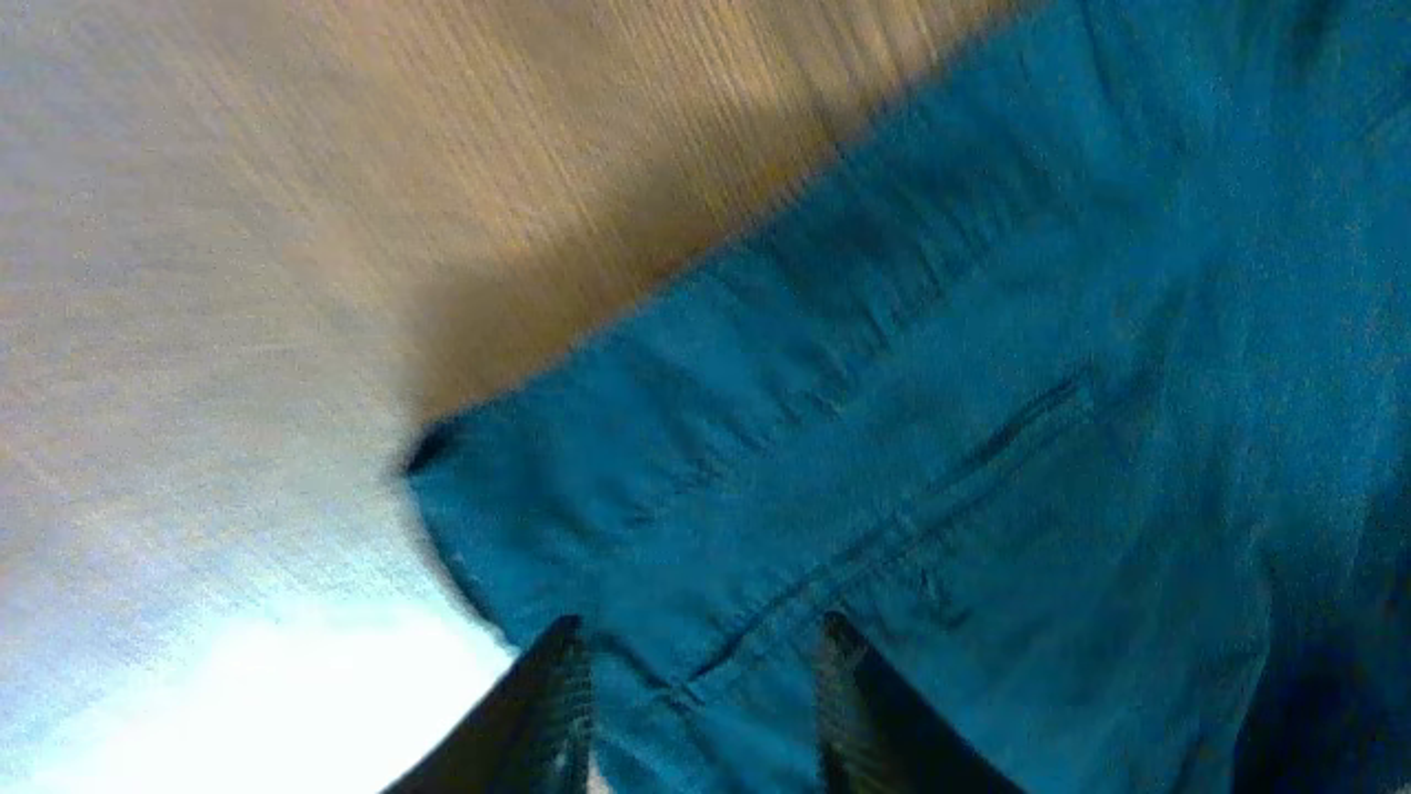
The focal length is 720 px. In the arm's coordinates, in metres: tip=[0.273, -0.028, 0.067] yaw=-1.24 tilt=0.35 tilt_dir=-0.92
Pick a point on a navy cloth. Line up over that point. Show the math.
Navy cloth: pixel (997, 417)
Where the gripper would land: (590, 429)
Offset right in the image ≈ 0.114 m
Offset up in the image ≈ -0.009 m
Image right, in the arm's axes = (cos(yaw), sin(yaw)) = (cos(-1.24), sin(-1.24)) = (0.325, -0.946)
Image up, in the arm's axes = (-sin(yaw), cos(yaw)) = (0.946, 0.325)
Move = offset right · image right + offset up · image up = 0.114 · (0.325, -0.946) + (-0.009) · (0.946, 0.325) = (0.029, -0.111) m
Goal = tip + move = (0.273, -0.028) + (0.029, -0.111) = (0.302, -0.139) m
Distance to move = √(0.029² + (-0.111)²) = 0.115 m
Lined up before the move (within 0.02 m)? 0.115 ≥ 0.02, so no
